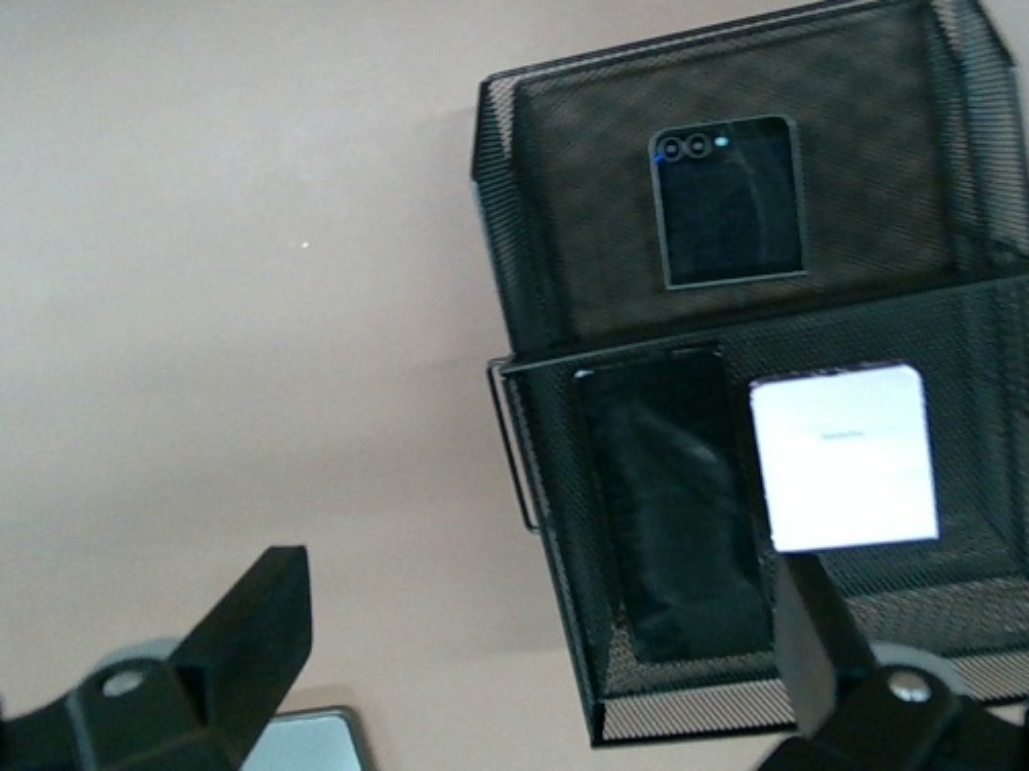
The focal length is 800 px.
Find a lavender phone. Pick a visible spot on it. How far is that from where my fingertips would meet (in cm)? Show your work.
Where the fingertips would meet: pixel (551, 571), depth ≈ 16.4 cm
Lavender phone: pixel (845, 460), depth ≈ 35.9 cm
Ahead = object depth - fingertip depth = 35.9 - 16.4 = 19.5 cm
Right of the fingertips ≈ 12.1 cm
Down from the fingertips ≈ 2.1 cm
Distance = √(ahead² + right² + down²) = √(19.5² + 12.1² + 2.1²) = 23.0 cm
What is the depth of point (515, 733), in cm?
56.2
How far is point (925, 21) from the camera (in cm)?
44.7
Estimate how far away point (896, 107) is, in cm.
45.8
